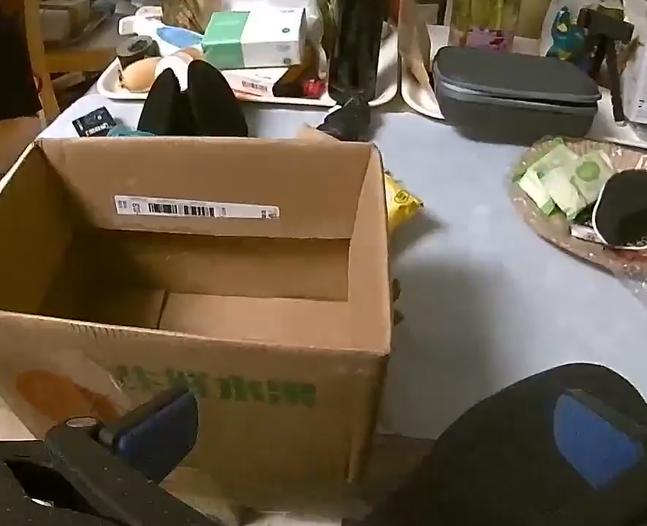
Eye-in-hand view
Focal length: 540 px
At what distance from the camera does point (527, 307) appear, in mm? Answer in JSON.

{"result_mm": 485}

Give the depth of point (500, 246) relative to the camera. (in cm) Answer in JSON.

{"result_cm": 53.6}

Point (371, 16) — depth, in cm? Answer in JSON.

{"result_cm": 62.7}

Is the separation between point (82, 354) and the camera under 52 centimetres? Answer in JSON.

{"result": true}

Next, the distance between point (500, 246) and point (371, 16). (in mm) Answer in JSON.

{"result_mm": 326}

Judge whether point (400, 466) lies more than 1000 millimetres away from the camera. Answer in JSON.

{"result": false}

